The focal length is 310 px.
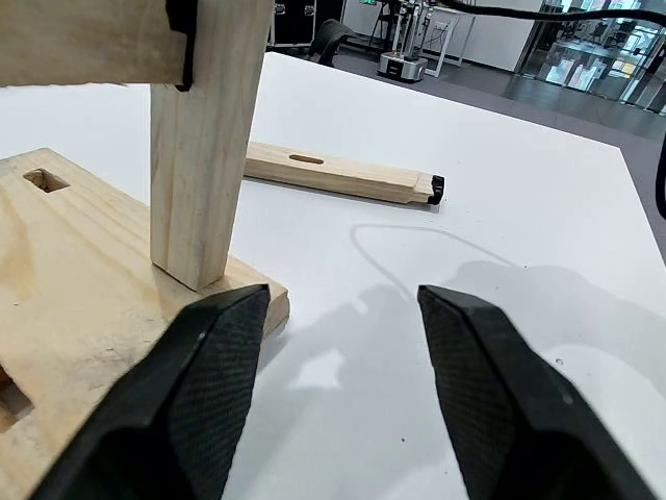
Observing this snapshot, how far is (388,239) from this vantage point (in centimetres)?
25.6

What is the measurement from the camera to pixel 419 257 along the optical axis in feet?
0.795

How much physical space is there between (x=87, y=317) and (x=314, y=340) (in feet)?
0.350

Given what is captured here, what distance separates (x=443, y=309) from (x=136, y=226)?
19.1cm

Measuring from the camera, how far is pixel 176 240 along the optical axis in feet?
0.492

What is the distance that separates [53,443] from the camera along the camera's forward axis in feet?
0.351

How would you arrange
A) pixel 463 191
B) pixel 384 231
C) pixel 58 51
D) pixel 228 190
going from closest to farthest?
pixel 58 51 → pixel 228 190 → pixel 384 231 → pixel 463 191

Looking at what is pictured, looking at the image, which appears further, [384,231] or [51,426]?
[384,231]

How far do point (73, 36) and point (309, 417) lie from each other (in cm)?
15.1

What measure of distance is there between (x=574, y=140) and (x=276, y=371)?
602 millimetres

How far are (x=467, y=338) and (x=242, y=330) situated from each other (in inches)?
2.12

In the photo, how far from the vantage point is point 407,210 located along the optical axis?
0.291m

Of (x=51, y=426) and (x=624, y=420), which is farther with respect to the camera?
(x=624, y=420)

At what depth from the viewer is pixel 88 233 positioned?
0.597 feet

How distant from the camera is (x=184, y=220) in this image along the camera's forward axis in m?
0.141

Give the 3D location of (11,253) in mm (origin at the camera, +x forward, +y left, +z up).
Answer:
(164, 172, 10)

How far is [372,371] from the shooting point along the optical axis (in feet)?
0.546

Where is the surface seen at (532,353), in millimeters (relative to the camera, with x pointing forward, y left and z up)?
(61, -37, -16)

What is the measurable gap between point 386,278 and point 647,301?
20.6 cm

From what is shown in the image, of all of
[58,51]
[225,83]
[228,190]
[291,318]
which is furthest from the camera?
[291,318]

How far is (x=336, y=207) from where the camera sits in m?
0.279

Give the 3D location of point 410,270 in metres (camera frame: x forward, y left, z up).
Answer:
(0.231, -0.052, 0.001)

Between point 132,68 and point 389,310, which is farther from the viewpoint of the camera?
point 389,310
